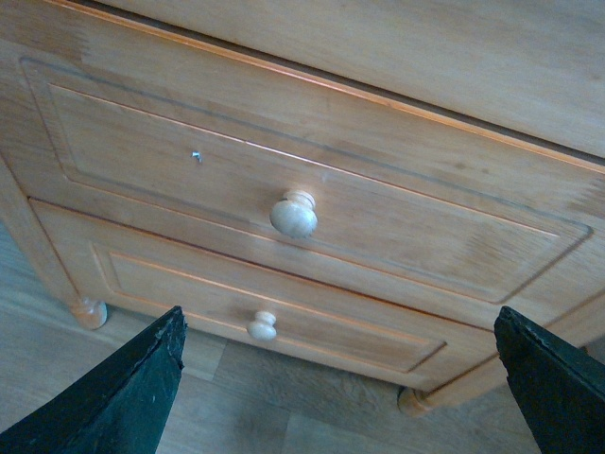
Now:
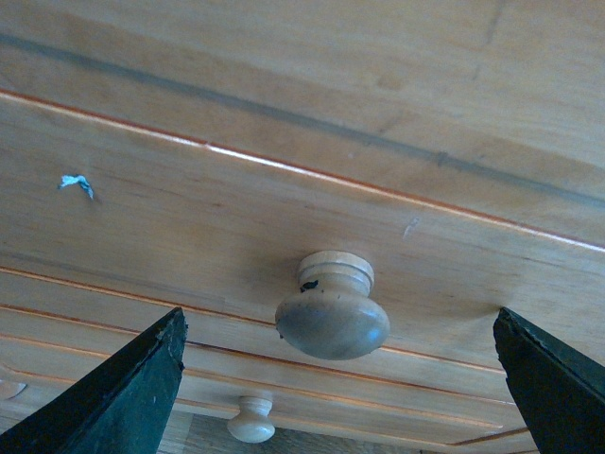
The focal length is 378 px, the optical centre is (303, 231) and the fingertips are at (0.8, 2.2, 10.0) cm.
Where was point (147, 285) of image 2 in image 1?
[213, 211]
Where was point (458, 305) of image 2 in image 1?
[356, 221]
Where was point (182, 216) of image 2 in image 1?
[234, 171]
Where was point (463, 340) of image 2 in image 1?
[370, 249]
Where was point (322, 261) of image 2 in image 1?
[291, 192]
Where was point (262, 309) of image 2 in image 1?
[267, 227]
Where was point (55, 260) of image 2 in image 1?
[173, 196]
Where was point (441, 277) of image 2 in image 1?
[344, 204]
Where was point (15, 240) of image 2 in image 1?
[159, 184]
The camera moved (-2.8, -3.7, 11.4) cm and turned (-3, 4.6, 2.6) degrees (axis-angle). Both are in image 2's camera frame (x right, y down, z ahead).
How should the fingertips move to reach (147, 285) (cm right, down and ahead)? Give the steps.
Same point in image 1: (213, 211)
Lens distortion: small
Without the rotation = (213, 211) rotated by (3, -4.6, -2.6) degrees = (179, 195)
Parallax in y = 195 - 285 = -90 px
Pixels from centre = 195 - 231 = -36 px
Depth = (focal length × move down - pixels from centre × move ahead) / parallax = (378 × (-3.7) - (-36) × 11.4) / (-90) = (-1398.6 - (-410.4)) / (-90) = -988.2 / (-90) = 11.0 cm
Right of the camera = (x - centre x) × depth / focal length = (147 - 303) × 11.0 / 378 = -4.5 cm
Down from the camera = (y - centre y) × depth / focal length = (285 - 231) × 11.0 / 378 = 1.6 cm
From the fingertips = (right, down, depth) - fingertips = (-4.5, 1.6, 11.0) - (0.8, 2.2, 10.0) = (-5.3, -0.6, 1.0) cm
Between the fingers? no
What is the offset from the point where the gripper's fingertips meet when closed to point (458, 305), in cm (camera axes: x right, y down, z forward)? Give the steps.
Same point in image 1: (356, 221)
Lens distortion: small
Without the rotation = (356, 221) rotated by (3, -4.6, -2.6) degrees = (324, 200)
Parallax in x = 324 - 458 = -134 px
Pixels from centre = 324 - 303 = 21 px
Depth = (focal length × move right - pixels from centre × move ahead) / parallax = (378 × (-2.8) - 21 × 11.4) / (-134) = (-1058.4 - 239.4) / (-134) = -1297.8 / (-134) = 9.7 cm
Right of the camera = (x - centre x) × depth / focal length = (458 - 303) × 9.7 / 378 = 4.0 cm
Down from the camera = (y - centre y) × depth / focal length = (305 - 231) × 9.7 / 378 = 1.9 cm
From the fingertips = (right, down, depth) - fingertips = (4.0, 1.9, 9.7) - (0.8, 2.2, 10.0) = (3.2, -0.3, -0.3) cm
Between the fingers? maybe
